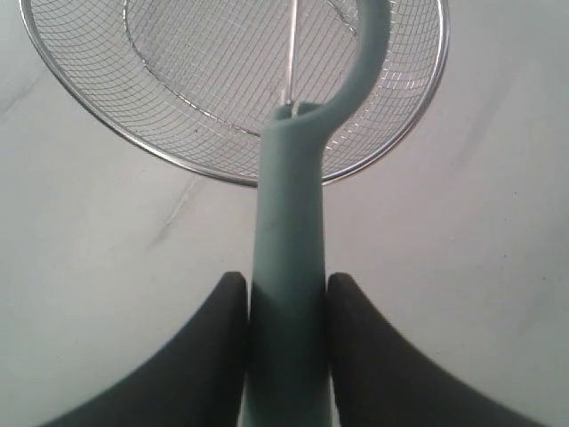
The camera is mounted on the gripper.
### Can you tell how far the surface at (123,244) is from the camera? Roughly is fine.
I'd estimate 34 centimeters.

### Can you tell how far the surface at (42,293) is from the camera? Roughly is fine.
I'd estimate 35 centimeters.

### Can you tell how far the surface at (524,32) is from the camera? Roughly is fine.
I'd estimate 31 centimeters.

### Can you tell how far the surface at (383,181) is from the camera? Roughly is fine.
I'd estimate 31 centimeters.

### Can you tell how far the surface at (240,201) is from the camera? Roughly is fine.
I'd estimate 33 centimeters.

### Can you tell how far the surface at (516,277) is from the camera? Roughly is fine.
I'd estimate 29 centimeters.

